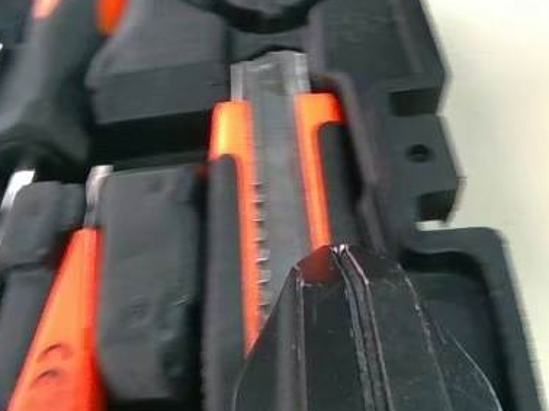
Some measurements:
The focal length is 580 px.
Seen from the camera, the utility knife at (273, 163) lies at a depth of 5 inches.
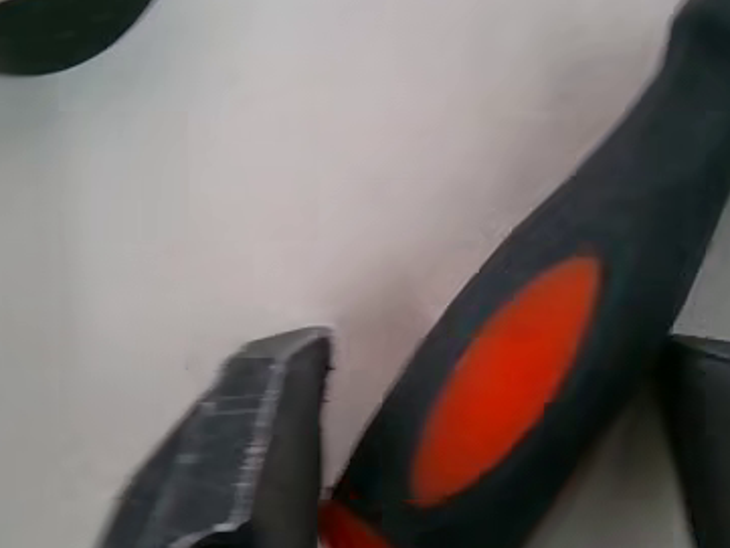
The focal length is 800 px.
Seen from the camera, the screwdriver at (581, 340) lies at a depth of 3 inches.
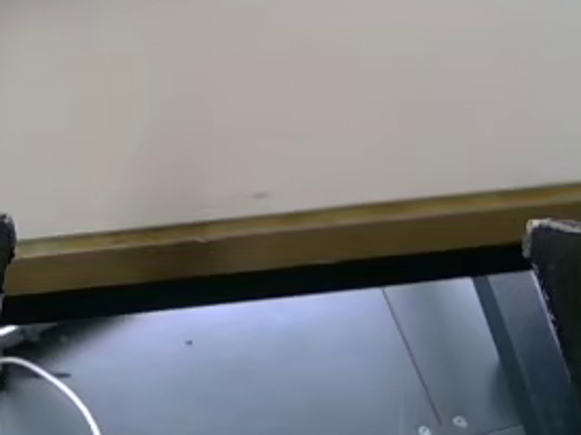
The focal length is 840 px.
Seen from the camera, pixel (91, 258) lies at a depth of 7 inches.
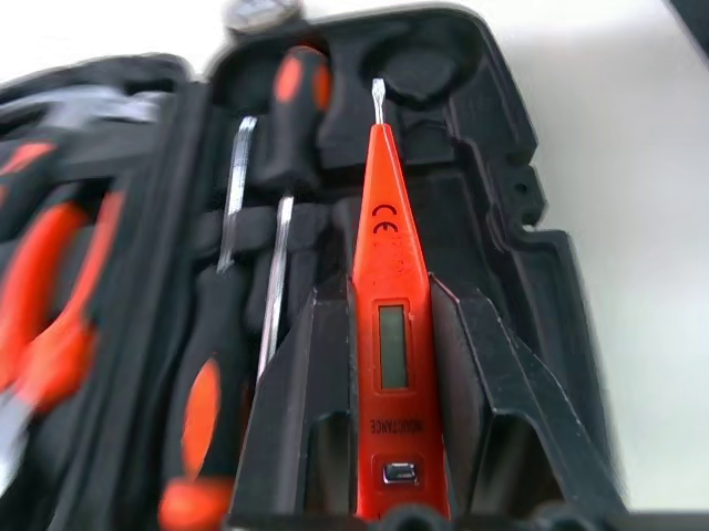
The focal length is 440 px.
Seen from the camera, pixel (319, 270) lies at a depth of 6 inches.
